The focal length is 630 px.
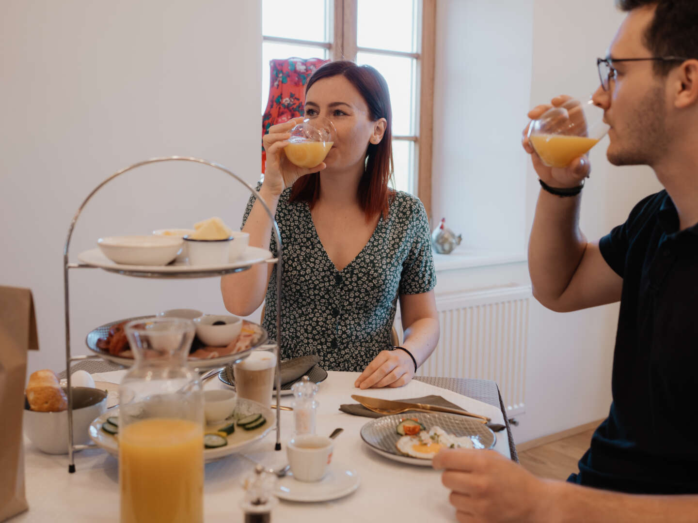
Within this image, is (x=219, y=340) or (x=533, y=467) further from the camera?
(x=533, y=467)

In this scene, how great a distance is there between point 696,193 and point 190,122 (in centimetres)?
177

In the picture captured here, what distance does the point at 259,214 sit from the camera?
1.66 metres

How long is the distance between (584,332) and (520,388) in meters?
0.57

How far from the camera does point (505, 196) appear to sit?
3230 millimetres

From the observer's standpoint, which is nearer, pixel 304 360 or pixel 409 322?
pixel 304 360

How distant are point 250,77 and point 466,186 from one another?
1.41 metres

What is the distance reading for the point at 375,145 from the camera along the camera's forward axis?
79.0 inches

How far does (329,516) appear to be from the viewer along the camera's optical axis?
0.85 meters

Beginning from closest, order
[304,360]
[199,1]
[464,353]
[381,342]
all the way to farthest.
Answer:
[304,360] < [381,342] < [199,1] < [464,353]

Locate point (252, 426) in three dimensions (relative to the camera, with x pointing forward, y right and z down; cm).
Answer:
(100, -15, 26)

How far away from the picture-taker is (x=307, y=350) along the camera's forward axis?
1812mm

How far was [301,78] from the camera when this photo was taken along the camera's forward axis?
99.8 inches

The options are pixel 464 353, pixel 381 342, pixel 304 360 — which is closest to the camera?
pixel 304 360

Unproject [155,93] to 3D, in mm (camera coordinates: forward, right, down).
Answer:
(2252, -689, -598)

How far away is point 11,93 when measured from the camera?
6.59 ft

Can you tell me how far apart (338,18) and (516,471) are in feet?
8.85

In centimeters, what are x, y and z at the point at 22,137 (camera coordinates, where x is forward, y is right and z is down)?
(204, -105, -40)

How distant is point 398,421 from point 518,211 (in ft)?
7.32

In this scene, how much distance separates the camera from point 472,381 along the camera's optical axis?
1529mm

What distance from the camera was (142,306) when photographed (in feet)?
7.58

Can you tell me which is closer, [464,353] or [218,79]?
[218,79]

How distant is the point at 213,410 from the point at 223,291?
0.73 metres
